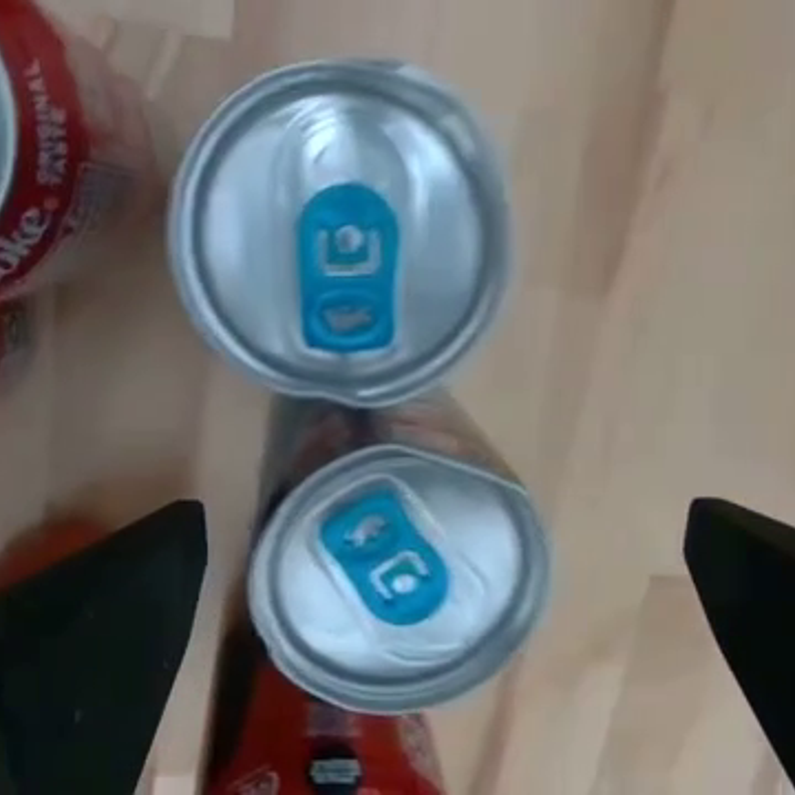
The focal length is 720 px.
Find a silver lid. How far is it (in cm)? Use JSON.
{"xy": [341, 239], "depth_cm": 10.7}
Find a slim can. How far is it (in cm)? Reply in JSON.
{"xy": [400, 559], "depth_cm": 11.8}
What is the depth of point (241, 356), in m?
0.110
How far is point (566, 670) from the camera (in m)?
0.295
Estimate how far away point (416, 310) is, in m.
0.112
